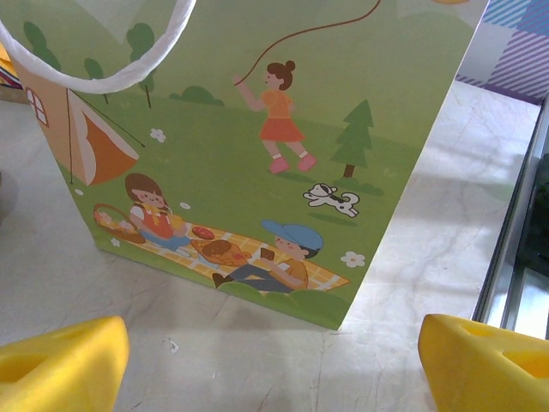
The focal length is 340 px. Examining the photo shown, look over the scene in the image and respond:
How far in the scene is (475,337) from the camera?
0.245 feet

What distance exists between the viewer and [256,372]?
0.727ft

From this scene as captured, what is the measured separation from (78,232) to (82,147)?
0.128 meters

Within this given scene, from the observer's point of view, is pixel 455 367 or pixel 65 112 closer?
pixel 455 367

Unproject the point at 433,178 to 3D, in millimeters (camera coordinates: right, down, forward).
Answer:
(183, -32, 374)

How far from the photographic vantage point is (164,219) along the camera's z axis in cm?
22.0

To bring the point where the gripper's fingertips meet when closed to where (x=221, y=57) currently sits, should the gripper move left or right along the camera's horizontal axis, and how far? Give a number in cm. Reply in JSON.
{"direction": "left", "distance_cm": 2.0}

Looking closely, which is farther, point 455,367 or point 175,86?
point 175,86

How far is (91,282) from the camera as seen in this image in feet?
0.856

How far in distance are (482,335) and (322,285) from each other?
0.143 meters

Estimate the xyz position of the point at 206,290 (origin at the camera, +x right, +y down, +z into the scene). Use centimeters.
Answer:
(-4.9, 6.5, 26.2)

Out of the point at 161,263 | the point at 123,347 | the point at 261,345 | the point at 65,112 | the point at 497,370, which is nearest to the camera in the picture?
the point at 497,370

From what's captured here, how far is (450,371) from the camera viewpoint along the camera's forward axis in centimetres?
7.9

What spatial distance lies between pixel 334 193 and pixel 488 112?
0.454m

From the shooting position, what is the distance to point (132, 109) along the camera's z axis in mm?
165

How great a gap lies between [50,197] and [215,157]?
0.238 m

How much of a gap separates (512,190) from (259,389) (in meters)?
0.342

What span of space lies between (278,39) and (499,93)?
0.565 m

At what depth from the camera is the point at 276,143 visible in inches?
6.12

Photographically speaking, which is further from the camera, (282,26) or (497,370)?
(282,26)

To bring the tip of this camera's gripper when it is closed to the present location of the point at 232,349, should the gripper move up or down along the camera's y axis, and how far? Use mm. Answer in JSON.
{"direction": "down", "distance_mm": 63}

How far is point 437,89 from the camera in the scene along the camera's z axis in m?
0.115

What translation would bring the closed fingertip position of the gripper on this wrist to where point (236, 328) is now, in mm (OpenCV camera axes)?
(-25, 52, 149)

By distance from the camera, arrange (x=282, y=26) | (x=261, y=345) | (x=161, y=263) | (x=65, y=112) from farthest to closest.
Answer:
(x=161, y=263), (x=261, y=345), (x=65, y=112), (x=282, y=26)

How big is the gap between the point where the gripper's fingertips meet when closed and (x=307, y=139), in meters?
0.087

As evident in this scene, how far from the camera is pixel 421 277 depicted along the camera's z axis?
0.923 feet

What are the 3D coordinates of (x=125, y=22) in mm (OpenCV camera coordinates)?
(-58, -75, 135)
